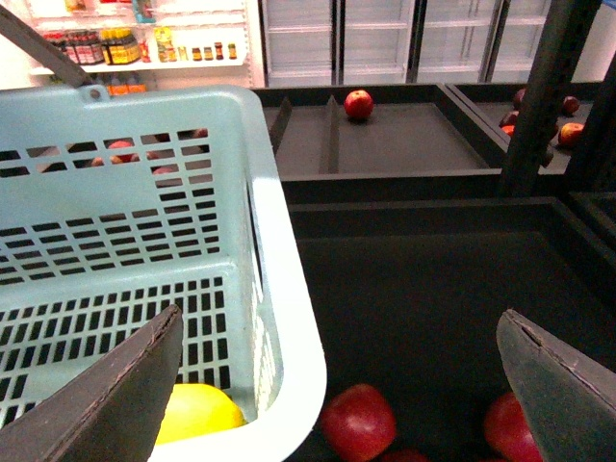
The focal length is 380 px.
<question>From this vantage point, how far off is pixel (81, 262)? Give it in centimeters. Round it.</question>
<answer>38 cm</answer>
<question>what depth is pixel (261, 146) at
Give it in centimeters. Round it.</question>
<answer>26 cm</answer>
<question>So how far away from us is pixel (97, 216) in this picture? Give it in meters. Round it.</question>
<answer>0.36 m</answer>
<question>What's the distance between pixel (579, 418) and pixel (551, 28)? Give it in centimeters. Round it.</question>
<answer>71 cm</answer>
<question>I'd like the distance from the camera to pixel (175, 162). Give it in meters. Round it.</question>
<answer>0.33 m</answer>
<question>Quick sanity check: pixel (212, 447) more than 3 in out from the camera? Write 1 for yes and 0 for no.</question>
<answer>1</answer>
